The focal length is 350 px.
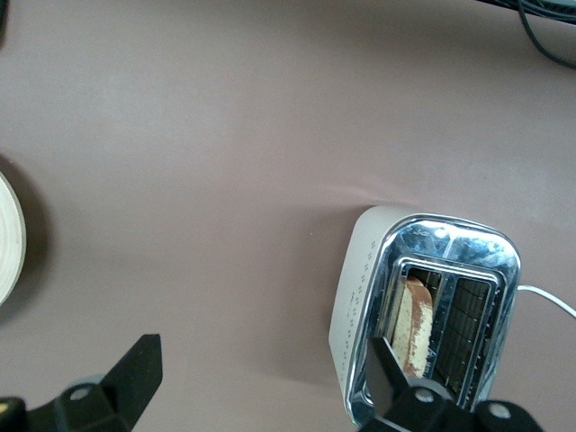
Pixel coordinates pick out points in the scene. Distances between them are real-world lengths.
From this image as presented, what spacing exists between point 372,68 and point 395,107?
0.07 m

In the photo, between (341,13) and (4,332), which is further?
(4,332)

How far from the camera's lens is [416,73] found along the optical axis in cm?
51.3

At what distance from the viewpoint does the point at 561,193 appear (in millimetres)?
530

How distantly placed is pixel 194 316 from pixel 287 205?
0.23 meters

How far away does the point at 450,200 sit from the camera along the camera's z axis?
1.739 feet

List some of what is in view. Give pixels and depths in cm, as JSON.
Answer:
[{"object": "toaster", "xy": [360, 297], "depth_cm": 38.5}]

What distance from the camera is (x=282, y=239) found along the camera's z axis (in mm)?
534

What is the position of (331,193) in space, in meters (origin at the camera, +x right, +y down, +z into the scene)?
(0.062, -0.037, 0.528)

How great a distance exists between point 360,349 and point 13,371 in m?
0.56

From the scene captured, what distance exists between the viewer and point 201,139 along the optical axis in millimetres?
519

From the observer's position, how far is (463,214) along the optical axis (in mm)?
532

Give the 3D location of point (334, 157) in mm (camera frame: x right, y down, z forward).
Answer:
(66, -90, 524)

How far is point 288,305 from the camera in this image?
544 mm

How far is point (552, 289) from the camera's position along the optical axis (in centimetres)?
54.2

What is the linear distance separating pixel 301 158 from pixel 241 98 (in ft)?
0.41

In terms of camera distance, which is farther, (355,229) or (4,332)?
(4,332)

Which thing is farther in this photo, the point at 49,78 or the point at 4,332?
the point at 4,332
